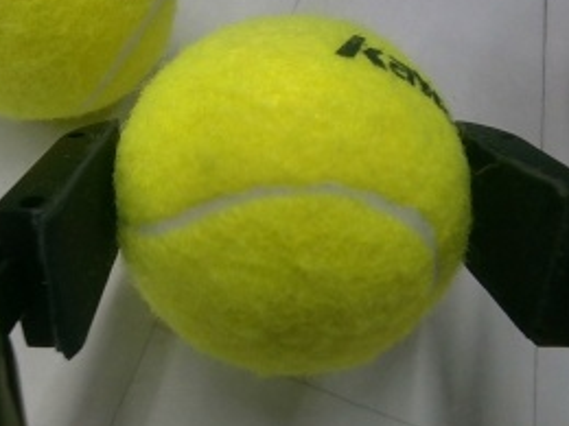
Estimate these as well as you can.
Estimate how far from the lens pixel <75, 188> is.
About 2.9 inches.

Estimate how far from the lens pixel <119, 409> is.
About 4.0 inches.

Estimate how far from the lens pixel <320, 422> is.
About 4.3 inches.

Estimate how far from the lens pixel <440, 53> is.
About 6.8 inches.

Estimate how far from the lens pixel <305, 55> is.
About 2.5 inches.

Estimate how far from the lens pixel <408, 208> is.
About 2.5 inches.

